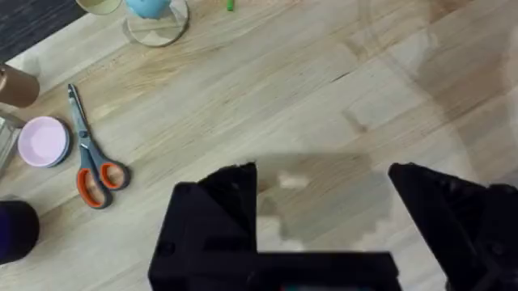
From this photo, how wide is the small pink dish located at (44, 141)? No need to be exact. 3 inches
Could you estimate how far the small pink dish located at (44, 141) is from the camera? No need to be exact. 18 inches
